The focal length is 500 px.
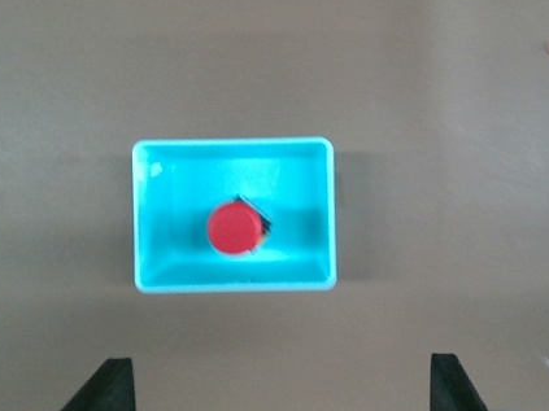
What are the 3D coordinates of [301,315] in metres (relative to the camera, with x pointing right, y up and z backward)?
(0.024, -0.094, -0.435)

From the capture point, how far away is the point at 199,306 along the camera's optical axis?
1.445ft

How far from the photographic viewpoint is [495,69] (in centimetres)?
41.5

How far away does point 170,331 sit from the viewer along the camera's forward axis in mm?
443

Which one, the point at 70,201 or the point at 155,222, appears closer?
the point at 155,222

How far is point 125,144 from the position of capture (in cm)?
44.0

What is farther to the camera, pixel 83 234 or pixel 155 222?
pixel 83 234

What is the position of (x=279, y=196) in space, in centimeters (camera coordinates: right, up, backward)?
(0.5, 0.8, -43.2)

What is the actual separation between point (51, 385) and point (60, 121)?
0.226 metres

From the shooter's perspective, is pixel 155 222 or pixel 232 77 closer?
pixel 155 222

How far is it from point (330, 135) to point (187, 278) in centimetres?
16.5

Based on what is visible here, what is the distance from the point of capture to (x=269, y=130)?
0.431m

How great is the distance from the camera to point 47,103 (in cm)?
44.3

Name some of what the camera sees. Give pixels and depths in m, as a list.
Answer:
- cyan bin (326, 213): 0.370 m

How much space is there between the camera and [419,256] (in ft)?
1.396

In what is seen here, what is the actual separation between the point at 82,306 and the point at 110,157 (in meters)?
0.129

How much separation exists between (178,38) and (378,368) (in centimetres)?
33.2

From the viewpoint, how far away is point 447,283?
16.73 inches
